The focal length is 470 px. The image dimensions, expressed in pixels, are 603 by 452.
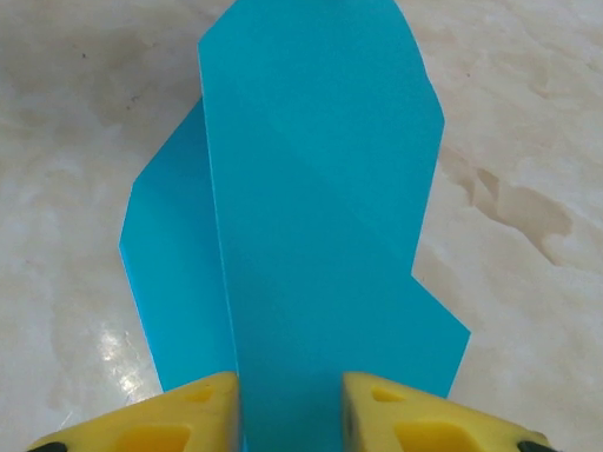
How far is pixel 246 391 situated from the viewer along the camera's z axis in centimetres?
8.7

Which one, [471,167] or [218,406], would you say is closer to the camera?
[218,406]

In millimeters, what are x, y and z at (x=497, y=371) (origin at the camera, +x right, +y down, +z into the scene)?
(58, 43, 138)

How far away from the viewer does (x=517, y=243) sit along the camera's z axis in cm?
16.7

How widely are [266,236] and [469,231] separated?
0.323ft

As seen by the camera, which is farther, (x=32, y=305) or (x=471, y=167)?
(x=471, y=167)

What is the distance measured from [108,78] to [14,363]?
0.394ft

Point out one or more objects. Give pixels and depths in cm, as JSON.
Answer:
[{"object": "paper", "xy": [315, 204], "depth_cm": 10.5}]

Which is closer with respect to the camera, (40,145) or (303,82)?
(303,82)

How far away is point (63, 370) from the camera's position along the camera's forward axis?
0.12 m

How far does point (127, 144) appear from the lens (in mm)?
171

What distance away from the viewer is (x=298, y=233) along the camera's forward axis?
0.328ft

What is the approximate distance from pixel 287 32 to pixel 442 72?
0.13m

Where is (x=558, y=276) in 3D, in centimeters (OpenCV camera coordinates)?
(8.9, 1.7, 16.1)

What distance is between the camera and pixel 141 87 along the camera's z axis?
189mm

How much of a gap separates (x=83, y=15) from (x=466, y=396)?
0.22m

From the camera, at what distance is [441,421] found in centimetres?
7.2

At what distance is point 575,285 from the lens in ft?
0.52
